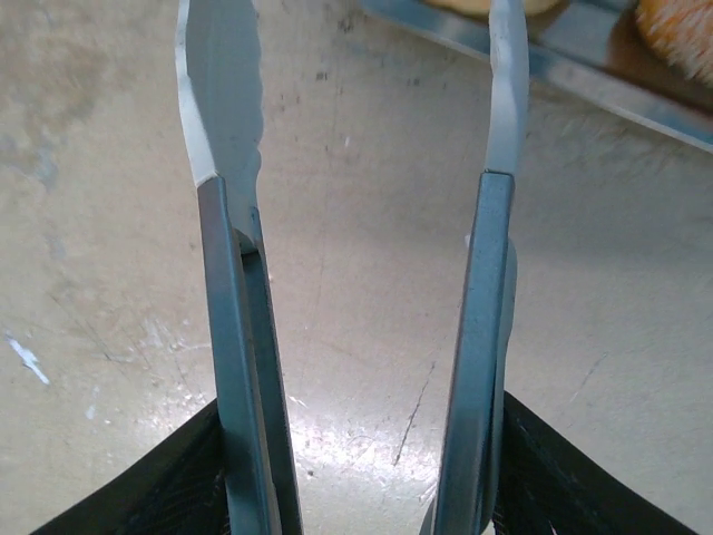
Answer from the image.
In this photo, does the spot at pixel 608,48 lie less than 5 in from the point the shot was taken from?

No.

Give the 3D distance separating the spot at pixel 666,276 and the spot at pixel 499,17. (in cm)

Straight line: 14.9 cm.

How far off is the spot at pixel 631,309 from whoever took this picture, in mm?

Around 190 mm.

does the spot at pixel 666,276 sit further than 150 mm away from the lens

Yes.

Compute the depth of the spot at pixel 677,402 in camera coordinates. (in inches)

The camera is 7.4 in from the spot at pixel 677,402.

